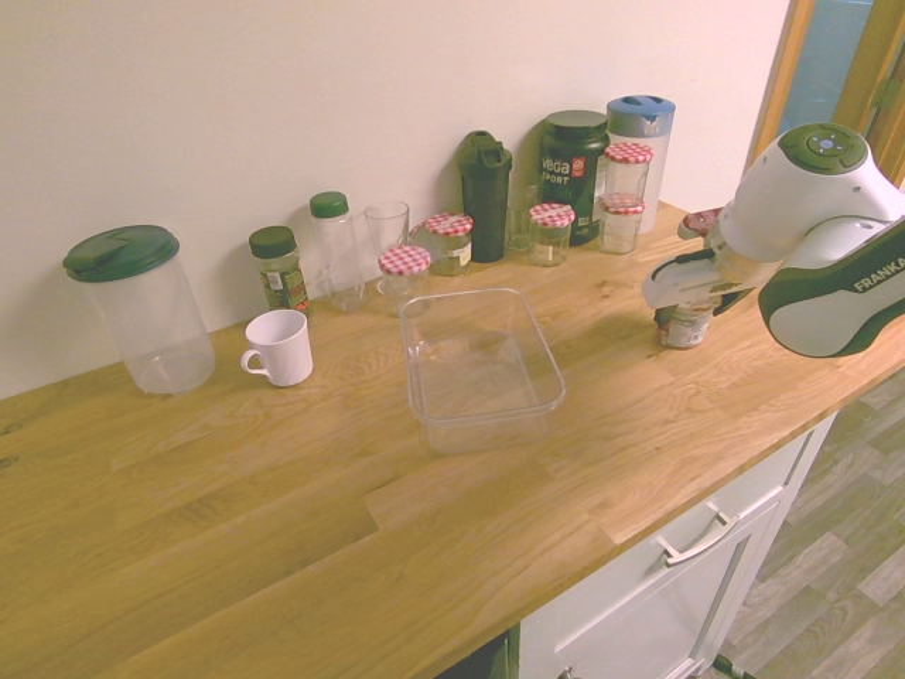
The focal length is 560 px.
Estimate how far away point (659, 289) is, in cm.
67.2
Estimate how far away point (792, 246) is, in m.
0.580
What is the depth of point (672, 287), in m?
0.666
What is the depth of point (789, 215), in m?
0.530
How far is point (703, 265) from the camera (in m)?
0.655
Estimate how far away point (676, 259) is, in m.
0.640
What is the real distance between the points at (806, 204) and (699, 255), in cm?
13.7
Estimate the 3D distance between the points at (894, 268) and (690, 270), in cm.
23.9
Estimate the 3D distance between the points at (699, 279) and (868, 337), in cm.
20.7
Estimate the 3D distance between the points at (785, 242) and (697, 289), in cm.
13.0
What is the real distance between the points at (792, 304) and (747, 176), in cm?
14.6
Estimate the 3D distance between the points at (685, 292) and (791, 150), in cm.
21.4
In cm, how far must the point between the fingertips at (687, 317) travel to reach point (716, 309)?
4.1
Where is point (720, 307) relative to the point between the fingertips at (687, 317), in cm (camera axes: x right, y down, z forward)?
4.0, -1.4, -1.6
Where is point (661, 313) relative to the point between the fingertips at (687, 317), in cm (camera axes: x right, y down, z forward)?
-5.3, -0.4, -3.6
